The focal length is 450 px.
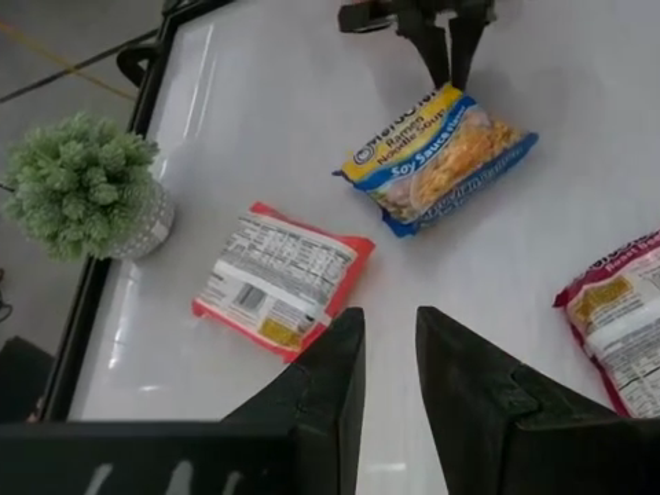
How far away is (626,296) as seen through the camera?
0.245 meters

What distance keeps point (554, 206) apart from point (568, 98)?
0.339 ft

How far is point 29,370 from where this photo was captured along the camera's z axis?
1.930m

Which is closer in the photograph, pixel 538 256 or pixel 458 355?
pixel 458 355

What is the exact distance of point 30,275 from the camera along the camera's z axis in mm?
2250

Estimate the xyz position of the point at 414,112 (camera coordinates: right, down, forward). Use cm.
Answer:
(7.3, -11.7, 38.1)

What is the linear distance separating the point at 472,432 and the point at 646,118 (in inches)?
13.66

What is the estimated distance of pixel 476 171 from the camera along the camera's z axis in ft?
1.085

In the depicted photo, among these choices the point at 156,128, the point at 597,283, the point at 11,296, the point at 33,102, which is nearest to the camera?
the point at 597,283

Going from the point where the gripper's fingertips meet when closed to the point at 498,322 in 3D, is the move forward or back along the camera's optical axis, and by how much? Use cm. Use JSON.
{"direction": "forward", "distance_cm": 19.1}

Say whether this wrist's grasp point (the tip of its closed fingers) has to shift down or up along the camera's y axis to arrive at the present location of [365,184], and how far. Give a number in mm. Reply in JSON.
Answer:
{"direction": "up", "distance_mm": 73}

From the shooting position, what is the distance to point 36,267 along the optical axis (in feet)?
7.409

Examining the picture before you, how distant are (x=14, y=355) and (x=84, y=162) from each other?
6.810 ft

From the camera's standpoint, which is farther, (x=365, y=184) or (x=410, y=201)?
(x=365, y=184)

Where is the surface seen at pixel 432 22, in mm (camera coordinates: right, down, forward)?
(88, -192, 374)

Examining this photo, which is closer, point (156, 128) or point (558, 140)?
point (558, 140)

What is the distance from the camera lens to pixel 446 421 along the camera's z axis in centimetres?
8.4

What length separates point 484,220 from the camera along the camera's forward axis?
0.338 meters

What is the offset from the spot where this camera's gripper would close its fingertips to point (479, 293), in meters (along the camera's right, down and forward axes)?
(0.091, 0.013, 0.206)

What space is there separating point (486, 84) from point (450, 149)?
0.100 meters

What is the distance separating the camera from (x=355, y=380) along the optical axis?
7.1 centimetres

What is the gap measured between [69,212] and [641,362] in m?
0.444

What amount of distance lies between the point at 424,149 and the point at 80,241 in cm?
32.3

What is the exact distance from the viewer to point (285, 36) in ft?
1.884

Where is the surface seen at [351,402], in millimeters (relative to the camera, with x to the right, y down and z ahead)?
(3, 23, 66)

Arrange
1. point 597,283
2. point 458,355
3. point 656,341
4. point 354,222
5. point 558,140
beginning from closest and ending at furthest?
1. point 458,355
2. point 656,341
3. point 597,283
4. point 558,140
5. point 354,222

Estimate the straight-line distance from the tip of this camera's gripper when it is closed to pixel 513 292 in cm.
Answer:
22.6
